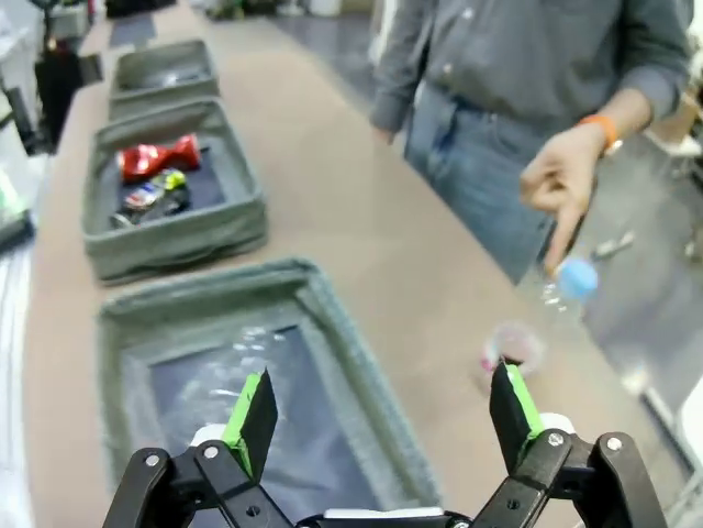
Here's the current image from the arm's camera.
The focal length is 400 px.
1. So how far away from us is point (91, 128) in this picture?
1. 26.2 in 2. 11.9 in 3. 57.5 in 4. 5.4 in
1. 26.2 in
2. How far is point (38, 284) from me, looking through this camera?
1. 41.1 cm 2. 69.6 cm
1. 41.1 cm
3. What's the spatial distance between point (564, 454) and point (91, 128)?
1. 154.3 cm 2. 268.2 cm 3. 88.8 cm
3. 88.8 cm
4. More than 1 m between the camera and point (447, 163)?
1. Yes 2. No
2. No
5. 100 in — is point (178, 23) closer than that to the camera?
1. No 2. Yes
2. Yes
